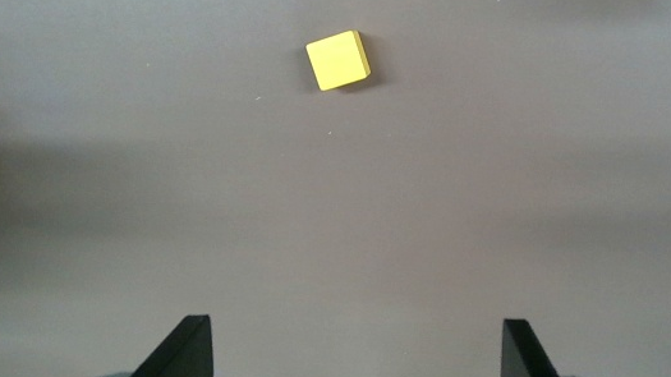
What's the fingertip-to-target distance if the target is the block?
about 369 millimetres
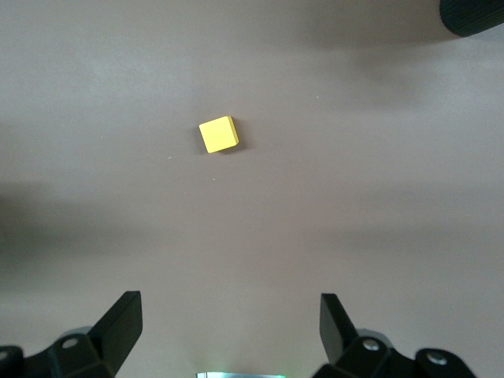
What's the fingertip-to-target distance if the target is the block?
about 369 millimetres
